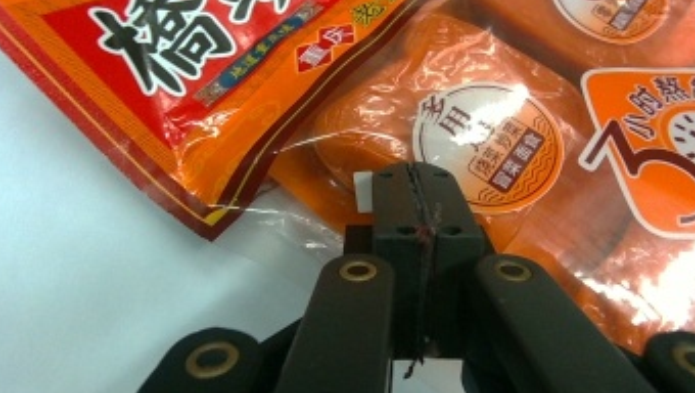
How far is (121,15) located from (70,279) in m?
0.075

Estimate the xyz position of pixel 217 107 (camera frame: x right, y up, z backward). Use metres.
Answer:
(-0.034, 0.024, -0.118)

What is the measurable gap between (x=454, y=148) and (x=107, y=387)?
102 mm

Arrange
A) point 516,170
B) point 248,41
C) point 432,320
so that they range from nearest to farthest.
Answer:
point 432,320, point 516,170, point 248,41

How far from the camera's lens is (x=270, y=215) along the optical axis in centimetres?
10.9

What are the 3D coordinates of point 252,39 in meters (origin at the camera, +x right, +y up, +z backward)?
(-0.027, 0.044, -0.126)

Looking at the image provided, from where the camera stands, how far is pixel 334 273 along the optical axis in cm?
7.1

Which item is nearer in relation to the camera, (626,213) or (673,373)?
(673,373)

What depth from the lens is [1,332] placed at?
0.113m

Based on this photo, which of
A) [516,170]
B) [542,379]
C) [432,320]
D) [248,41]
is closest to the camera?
[542,379]

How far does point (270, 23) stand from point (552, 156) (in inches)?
3.37

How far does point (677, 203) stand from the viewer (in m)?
0.108

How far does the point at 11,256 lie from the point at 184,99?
61 millimetres

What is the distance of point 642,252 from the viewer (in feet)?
0.331

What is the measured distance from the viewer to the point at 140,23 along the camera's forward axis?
5.04 inches

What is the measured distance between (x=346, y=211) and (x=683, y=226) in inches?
3.27

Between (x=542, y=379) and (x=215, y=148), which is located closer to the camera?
(x=542, y=379)

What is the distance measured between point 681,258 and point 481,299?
6.7 cm

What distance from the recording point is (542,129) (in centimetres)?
11.1

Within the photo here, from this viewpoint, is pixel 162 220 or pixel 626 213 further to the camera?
pixel 162 220

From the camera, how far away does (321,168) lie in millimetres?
103

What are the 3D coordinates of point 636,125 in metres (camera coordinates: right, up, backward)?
(0.081, 0.020, -0.119)

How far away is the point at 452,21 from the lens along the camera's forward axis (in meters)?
0.127
